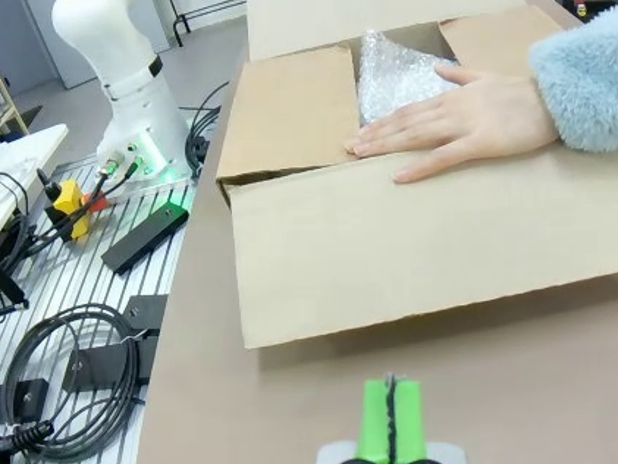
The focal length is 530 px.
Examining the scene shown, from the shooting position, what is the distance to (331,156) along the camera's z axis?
406 mm

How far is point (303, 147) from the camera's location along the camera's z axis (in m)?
0.422

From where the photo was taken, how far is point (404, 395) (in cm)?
13.1

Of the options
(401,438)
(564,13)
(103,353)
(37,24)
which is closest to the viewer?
(401,438)

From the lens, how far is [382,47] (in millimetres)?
517

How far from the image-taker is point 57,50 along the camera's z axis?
13.581ft

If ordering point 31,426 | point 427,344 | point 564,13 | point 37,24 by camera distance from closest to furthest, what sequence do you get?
point 427,344
point 31,426
point 564,13
point 37,24

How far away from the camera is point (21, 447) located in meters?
0.536

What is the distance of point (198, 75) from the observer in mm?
3396

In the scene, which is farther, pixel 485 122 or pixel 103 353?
pixel 103 353

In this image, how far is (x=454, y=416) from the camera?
32.5 centimetres

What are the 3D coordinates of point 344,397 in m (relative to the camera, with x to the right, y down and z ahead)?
(0.024, 0.117, 0.360)

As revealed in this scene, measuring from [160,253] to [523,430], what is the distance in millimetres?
625

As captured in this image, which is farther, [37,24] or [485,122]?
[37,24]

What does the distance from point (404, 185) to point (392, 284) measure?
0.073 meters

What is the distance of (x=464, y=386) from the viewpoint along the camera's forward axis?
33.9cm

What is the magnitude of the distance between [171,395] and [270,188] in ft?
0.600

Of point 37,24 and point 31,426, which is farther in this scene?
point 37,24

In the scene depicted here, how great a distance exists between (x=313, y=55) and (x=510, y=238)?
340mm

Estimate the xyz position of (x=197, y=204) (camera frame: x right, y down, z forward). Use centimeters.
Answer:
(-12.8, -3.2, 59.2)

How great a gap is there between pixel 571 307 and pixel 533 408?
0.094 m

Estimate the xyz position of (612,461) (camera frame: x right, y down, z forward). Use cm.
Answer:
(18.8, 14.3, 26.6)

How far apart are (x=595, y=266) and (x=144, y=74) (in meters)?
0.785
